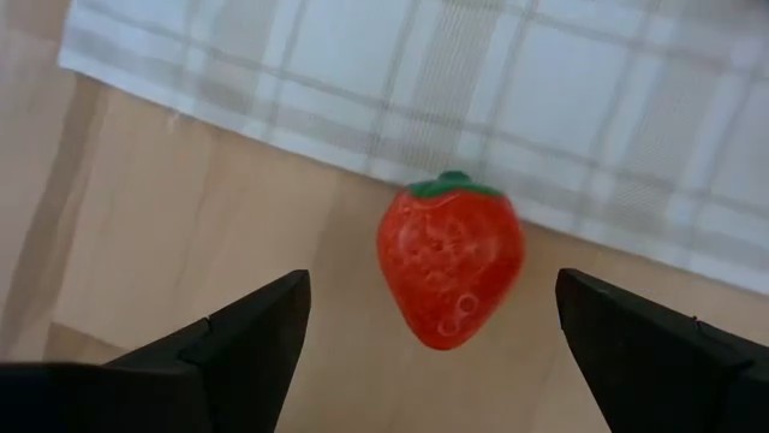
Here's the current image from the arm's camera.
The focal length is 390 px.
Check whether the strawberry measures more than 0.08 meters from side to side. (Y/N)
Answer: N
